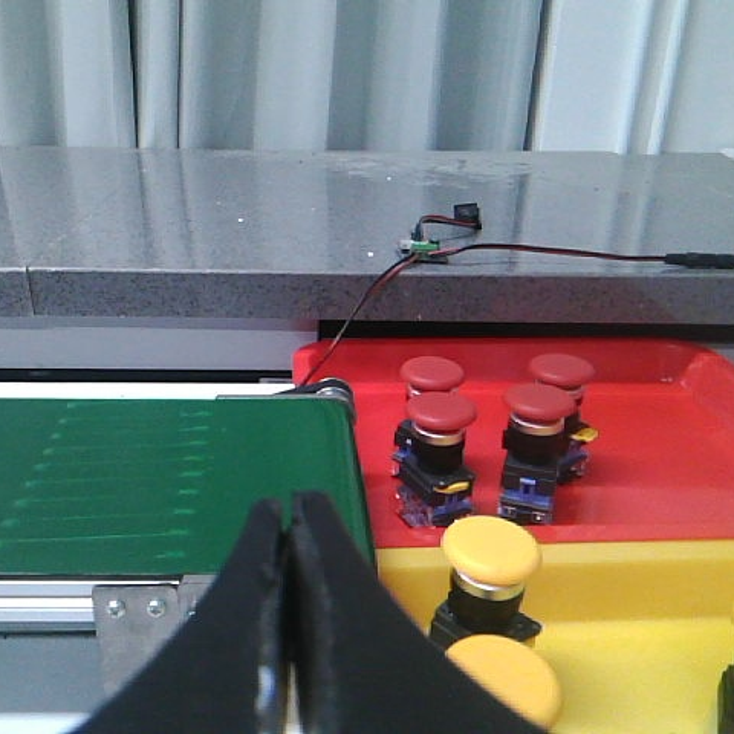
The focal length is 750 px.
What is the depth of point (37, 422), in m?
0.40
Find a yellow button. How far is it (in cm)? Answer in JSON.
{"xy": [487, 549], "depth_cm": 29.3}
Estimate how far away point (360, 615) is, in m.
0.08
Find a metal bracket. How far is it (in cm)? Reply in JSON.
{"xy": [136, 615], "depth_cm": 29.5}
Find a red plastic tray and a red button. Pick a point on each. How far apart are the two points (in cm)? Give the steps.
Red plastic tray: at (682, 454), depth ≈ 50.3 cm
Red button: at (435, 412), depth ≈ 39.9 cm
Offset in the image plane ≈ 18.8 cm
Depth offset = 50.3 - 39.9 = 10.4 cm
Straight-line distance = sqrt(offset in the image plane^2 + depth offset^2) = sqrt(18.8^2 + 10.4^2) = 21.5 cm
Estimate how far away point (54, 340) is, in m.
0.61
